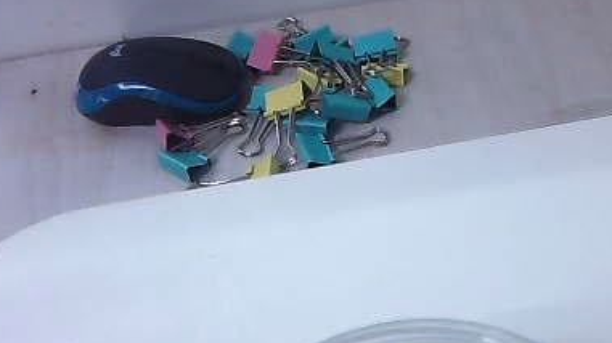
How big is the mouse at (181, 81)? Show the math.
True size ≈ 9.9 cm
Endpoints: (77, 81), (252, 81)
Size in the image = 252 − 77 = 175 px
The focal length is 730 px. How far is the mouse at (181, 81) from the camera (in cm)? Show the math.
Depth = focal length × true size / size in the image = 730 × 9.9 / 175 = 41.3 cm
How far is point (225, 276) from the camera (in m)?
0.266
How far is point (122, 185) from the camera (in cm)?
39.7
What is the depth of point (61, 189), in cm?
39.9
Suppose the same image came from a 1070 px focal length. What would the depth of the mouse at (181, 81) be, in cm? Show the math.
Depth = focal length × true size / size in the image = 1070 × 9.9 / 175 = 60.5 cm
